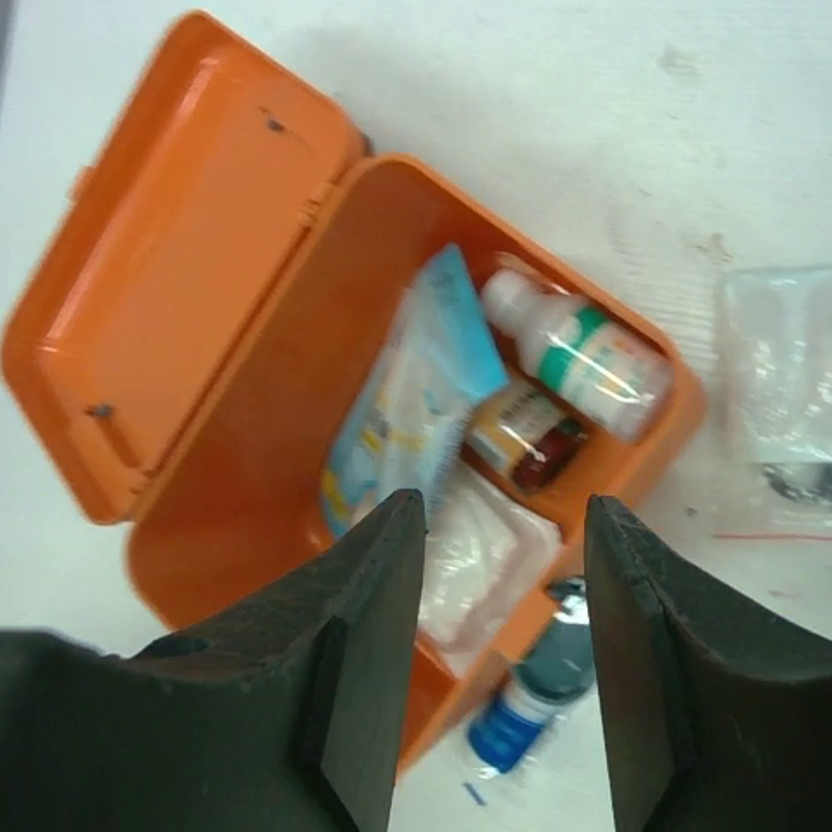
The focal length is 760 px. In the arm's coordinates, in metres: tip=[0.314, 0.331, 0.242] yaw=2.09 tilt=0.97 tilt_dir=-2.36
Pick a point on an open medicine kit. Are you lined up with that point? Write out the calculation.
Open medicine kit: at (184, 260)
Going straight down, the gripper lands at: (675, 475)
Offset right in the picture ≈ -0.224 m
Offset up in the picture ≈ 0.106 m
Picture right, in the arm's axes = (cos(yaw), sin(yaw)) = (cos(2.09), sin(2.09)) = (-0.496, 0.868)
Picture up, in the arm's axes = (-sin(yaw), cos(yaw)) = (-0.868, -0.496)
Move = offset right * picture right + offset up * picture up = -0.224 * (-0.496, 0.868) + 0.106 * (-0.868, -0.496) = (0.019, -0.247) m
Goal = tip + move = (0.314, 0.331) + (0.019, -0.247) = (0.333, 0.084) m
Length of the move = sqrt(0.019^2 + (-0.247)^2) = 0.248 m
Lined up (within 0.02 m)? 0.248 >= 0.02, so no
